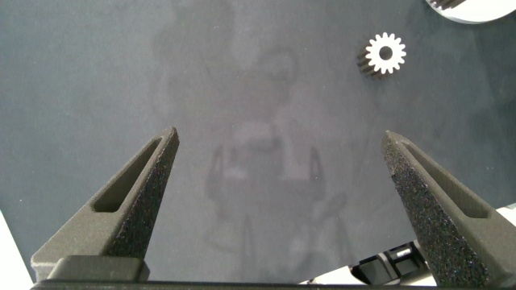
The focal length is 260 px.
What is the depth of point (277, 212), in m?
0.305
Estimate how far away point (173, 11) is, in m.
0.291
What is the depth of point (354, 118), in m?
0.301
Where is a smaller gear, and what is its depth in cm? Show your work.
Pixel: (380, 59)
Edges: (369, 46), (398, 69)
Size in the image = √((398 − 369)² + (69 − 46)²) = 37 px
Actual size ≈ 4.0 cm
Depth = focal length × actual size ÷ size in the image = 260 × 4.0 ÷ 37 = 28.1 cm
